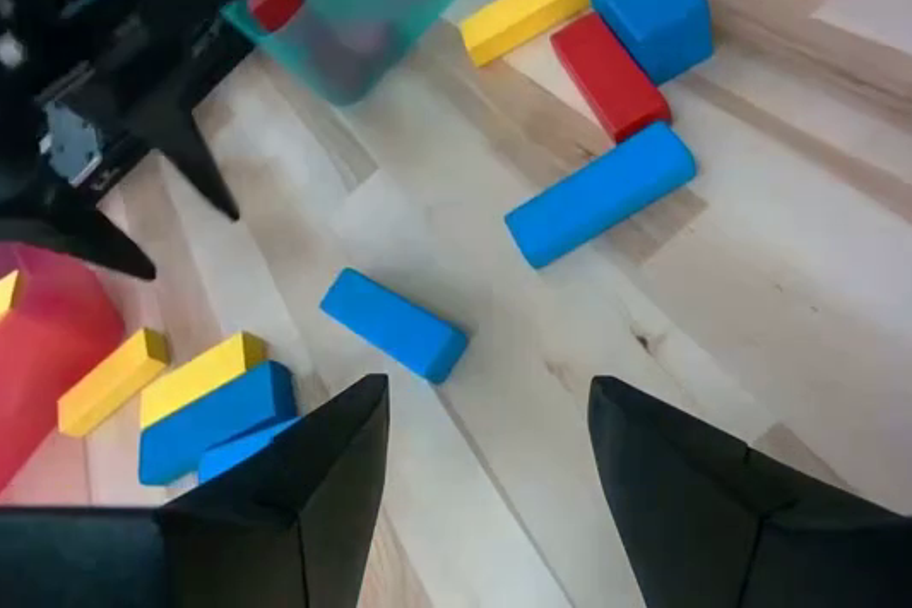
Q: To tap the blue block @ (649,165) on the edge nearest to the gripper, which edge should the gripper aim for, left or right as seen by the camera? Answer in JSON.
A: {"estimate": "left"}
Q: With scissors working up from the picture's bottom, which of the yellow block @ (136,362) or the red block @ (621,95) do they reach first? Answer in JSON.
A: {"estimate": "the yellow block"}
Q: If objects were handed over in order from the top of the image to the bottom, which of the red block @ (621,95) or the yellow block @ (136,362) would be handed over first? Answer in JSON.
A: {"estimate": "the red block"}
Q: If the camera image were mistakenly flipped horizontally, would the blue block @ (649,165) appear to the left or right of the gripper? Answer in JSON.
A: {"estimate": "left"}
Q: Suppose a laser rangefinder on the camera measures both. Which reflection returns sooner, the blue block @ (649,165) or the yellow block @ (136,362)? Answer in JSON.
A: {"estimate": "the blue block"}
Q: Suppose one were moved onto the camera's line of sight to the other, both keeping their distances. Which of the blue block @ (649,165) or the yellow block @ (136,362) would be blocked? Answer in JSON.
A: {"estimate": "the yellow block"}
